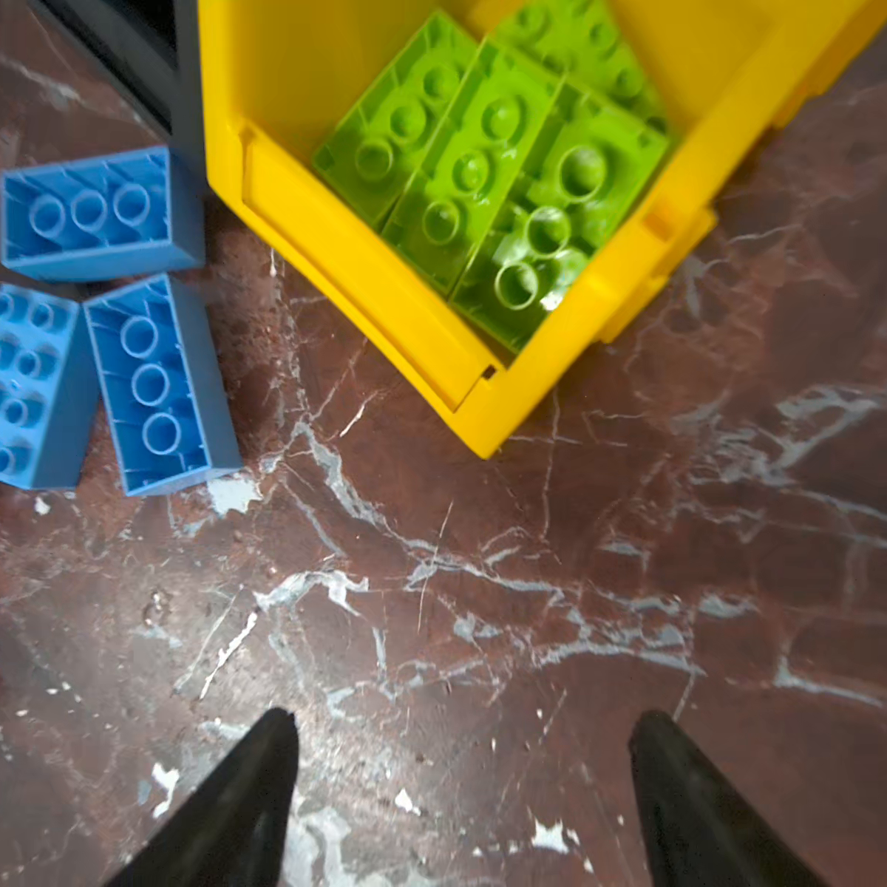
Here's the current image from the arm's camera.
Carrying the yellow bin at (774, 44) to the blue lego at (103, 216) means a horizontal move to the left in the frame.
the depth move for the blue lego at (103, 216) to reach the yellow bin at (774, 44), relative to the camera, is closer
